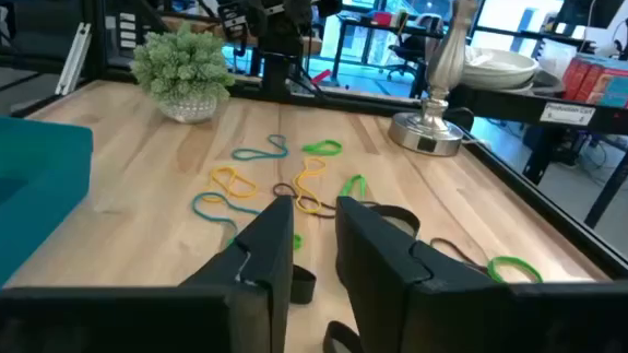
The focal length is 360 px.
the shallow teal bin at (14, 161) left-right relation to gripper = Left
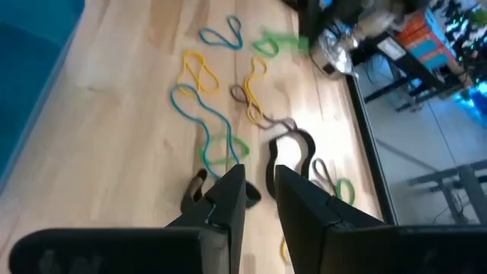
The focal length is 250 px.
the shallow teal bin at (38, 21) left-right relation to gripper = Left
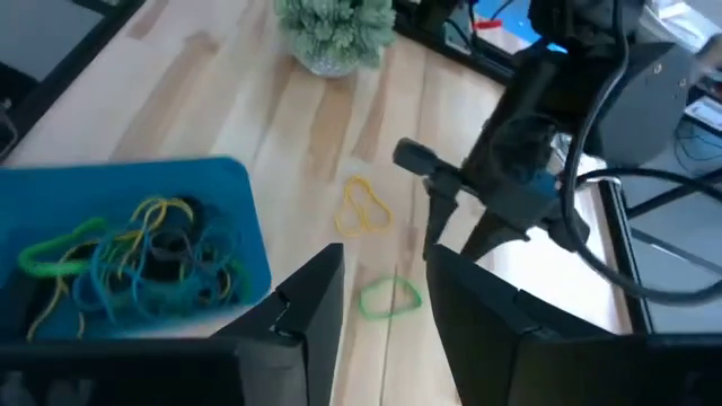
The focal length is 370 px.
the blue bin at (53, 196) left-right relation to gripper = Left
